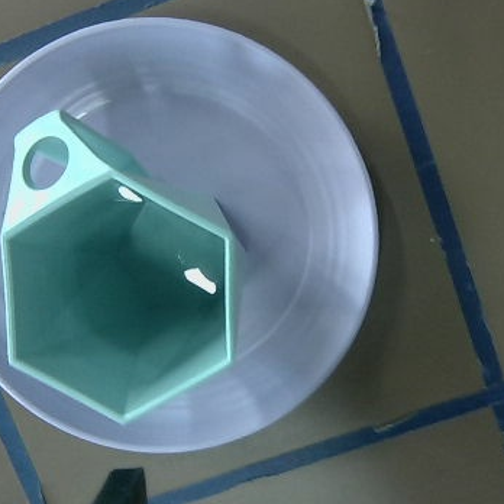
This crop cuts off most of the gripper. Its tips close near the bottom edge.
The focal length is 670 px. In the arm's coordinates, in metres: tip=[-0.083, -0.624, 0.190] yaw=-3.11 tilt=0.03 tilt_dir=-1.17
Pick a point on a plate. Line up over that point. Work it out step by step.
Plate: pixel (222, 120)
Going straight down, the gripper lands at: (328, 335)
Gap right in the image ≈ -0.048 m
Gap up in the image ≈ 0.101 m
Image right, in the arm's axes = (cos(yaw), sin(yaw)) = (cos(-3.11), sin(-3.11)) = (-1.000, -0.032)
Image up, in the arm's axes = (-sin(yaw), cos(yaw)) = (0.032, -1.000)
Move = gap right * image right + gap up * image up = -0.048 * (-1.000, -0.032) + 0.101 * (0.032, -1.000) = (0.051, -0.099) m
New position = tip + move = (-0.083, -0.624) + (0.051, -0.099) = (-0.032, -0.723) m
Length of the move = sqrt(0.051^2 + (-0.099)^2) = 0.111 m
Lined up already (within 0.02 m)? 0.111 >= 0.02, so no
